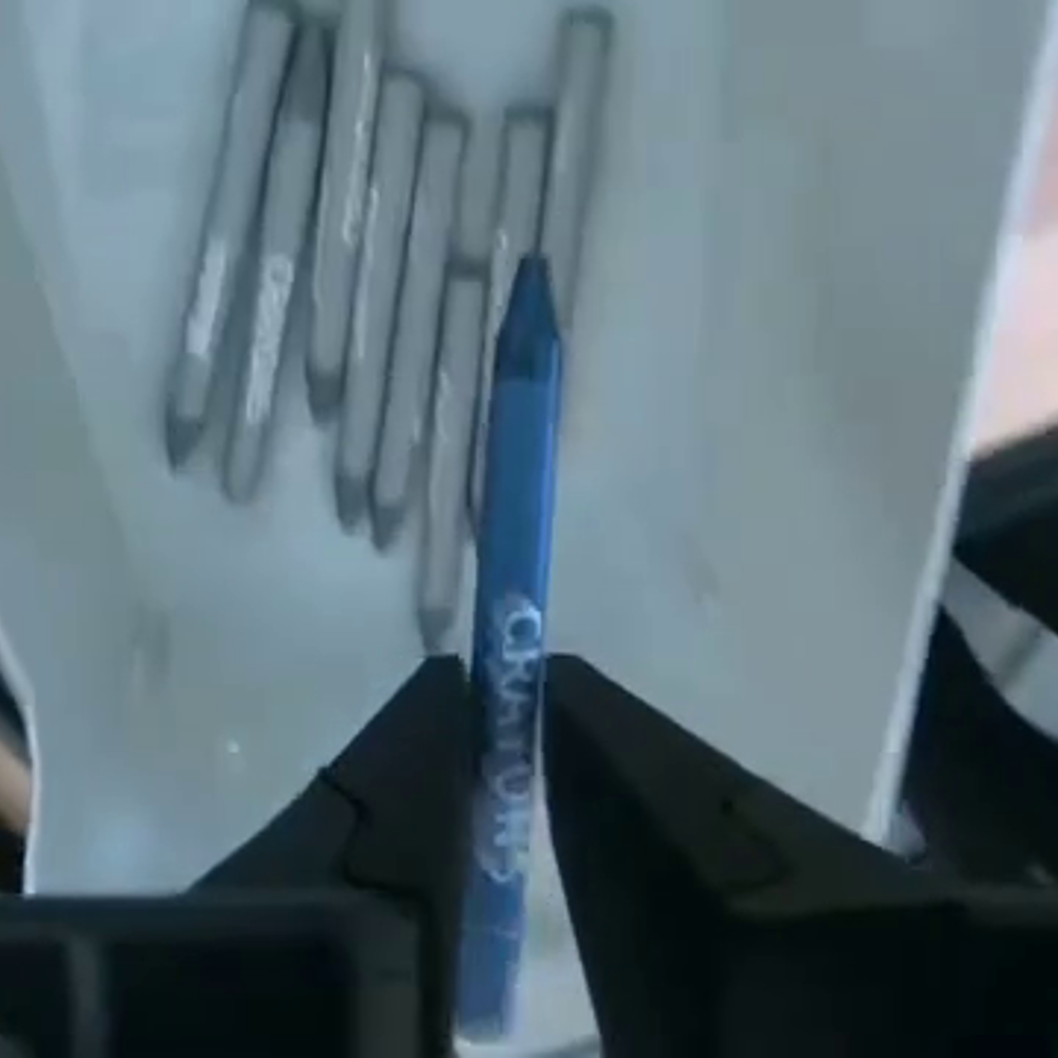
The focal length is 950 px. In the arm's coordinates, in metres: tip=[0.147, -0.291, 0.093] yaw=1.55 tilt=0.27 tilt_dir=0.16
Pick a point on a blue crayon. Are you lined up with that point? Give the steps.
Blue crayon: at (518, 559)
Going straight down, the gripper lands at: (445, 346)
Error right in the image ≈ 0.000 m
Error up in the image ≈ 0.022 m (as if seen from straight overhead; perspective puts the point's pixel below the landing spot)
Image right, in the arm's axes = (cos(yaw), sin(yaw)) = (cos(1.55), sin(1.55)) = (0.021, 1.000)
Image up, in the arm's axes = (-sin(yaw), cos(yaw)) = (-1.000, 0.021)
Move = error right × image right + error up × image up = 0.000 × (0.021, 1.000) + 0.022 × (-1.000, 0.021) = (-0.022, 0.000) m
Target = tip + move = (0.147, -0.291) + (-0.022, 0.000) = (0.125, -0.291) m
Distance to move = √((-0.022)² + 0.000²) = 0.022 m
Lined up (within 0.02 m)? 0.022 ≥ 0.02, so no
